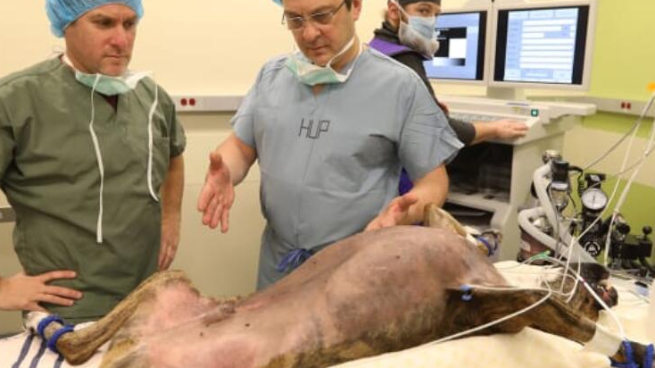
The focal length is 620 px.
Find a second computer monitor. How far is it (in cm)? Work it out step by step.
Location: (544, 46)
Edge pixels: (493, 63), (592, 29)
Apparent size = √((592 − 493)² + (63 − 29)²) = 105 px
True size ≈ 41.7 cm
Distance from the camera = focal length × true size ÷ apparent size = 620 × 41.7 ÷ 105 = 246.2 cm
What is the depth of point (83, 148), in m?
1.511
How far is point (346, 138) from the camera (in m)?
1.564
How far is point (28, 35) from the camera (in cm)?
261.7
